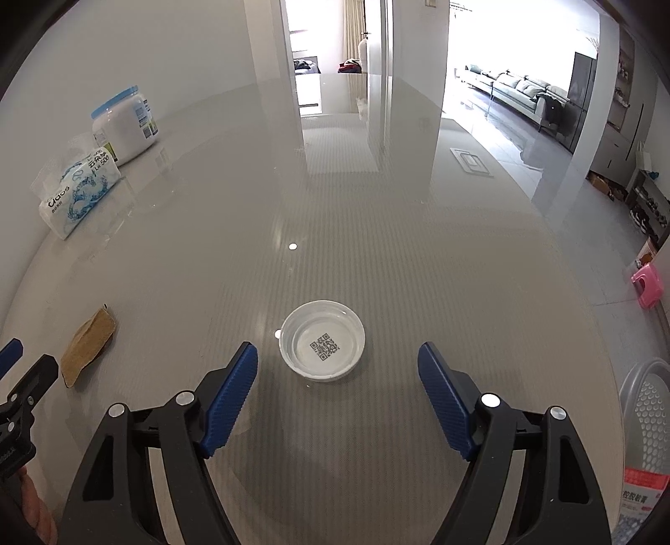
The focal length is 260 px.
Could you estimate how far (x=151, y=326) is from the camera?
137 millimetres

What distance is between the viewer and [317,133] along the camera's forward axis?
0.944 ft

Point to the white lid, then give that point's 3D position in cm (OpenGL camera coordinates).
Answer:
[323, 346], at (-0.7, -3.0, -12.3)

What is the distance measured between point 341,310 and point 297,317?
0.02m

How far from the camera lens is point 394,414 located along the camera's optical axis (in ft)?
0.34

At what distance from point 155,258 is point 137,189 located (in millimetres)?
194

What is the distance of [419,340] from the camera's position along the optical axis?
0.411 ft

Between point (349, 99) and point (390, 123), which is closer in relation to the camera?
point (390, 123)

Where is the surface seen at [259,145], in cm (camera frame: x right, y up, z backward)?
(-9.8, 17.6, -27.9)

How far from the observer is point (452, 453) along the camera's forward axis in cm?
9.0

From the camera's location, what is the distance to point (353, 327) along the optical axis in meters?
0.13

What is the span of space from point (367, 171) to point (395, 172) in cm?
2.5

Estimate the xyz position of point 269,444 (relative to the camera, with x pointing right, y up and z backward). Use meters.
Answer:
(-0.031, -0.073, -0.098)

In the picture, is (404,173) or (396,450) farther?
(404,173)

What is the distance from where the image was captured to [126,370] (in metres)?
0.12

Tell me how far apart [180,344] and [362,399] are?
108 millimetres

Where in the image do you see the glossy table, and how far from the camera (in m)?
(377, 235), 0.170 m

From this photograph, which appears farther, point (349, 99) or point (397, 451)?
point (349, 99)

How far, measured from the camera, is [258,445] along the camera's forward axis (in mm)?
98
